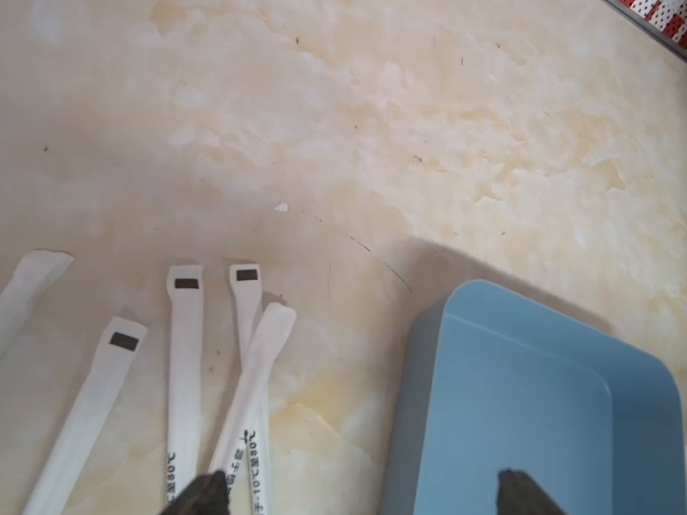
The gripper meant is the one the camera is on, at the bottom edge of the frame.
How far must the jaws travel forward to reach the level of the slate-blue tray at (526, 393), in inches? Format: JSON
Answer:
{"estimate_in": 4.9}
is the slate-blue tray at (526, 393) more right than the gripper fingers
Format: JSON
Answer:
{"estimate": true}
